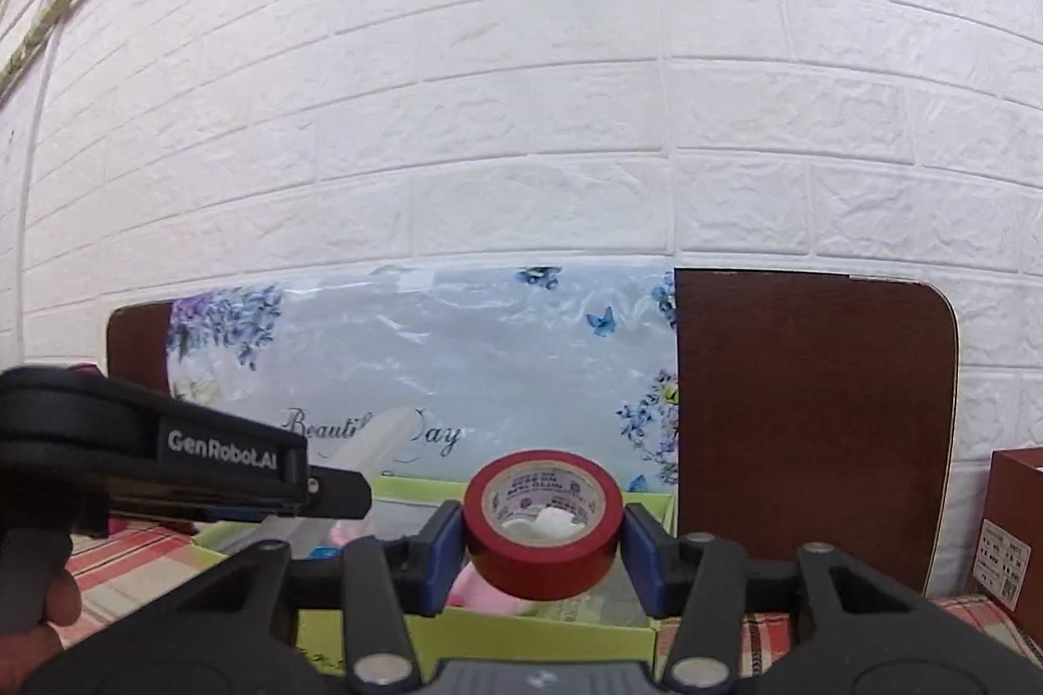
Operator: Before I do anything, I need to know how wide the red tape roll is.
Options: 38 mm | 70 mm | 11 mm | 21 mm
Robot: 38 mm
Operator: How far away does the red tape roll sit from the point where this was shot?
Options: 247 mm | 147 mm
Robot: 147 mm
